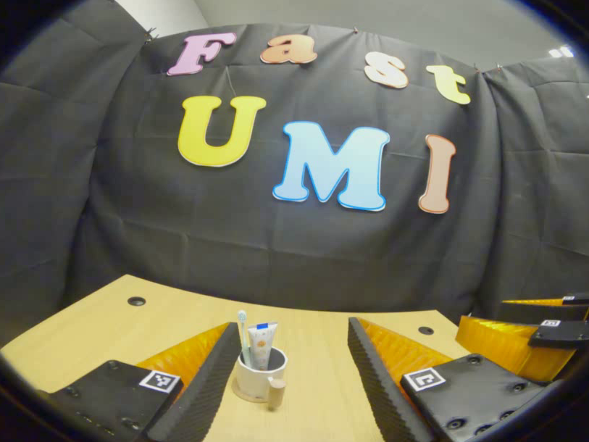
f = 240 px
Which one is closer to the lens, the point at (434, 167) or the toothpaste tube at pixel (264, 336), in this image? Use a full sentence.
The point at (434, 167) and the toothpaste tube at pixel (264, 336) differ in depth, and the closer of them is the toothpaste tube at pixel (264, 336).
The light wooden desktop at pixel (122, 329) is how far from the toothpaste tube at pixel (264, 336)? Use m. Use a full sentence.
The direct distance between the toothpaste tube at pixel (264, 336) and the light wooden desktop at pixel (122, 329) works out to 0.415 meters.
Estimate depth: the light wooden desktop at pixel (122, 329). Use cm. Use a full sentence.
The distance from the camera to the light wooden desktop at pixel (122, 329) is 40.7 centimeters.
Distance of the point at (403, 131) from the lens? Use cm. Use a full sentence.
The range from the camera to the point at (403, 131) is 78.2 centimeters.
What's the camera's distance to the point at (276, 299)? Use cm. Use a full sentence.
Seen from the camera, the point at (276, 299) lies at a depth of 85.2 centimeters.
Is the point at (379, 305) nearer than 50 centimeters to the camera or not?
no
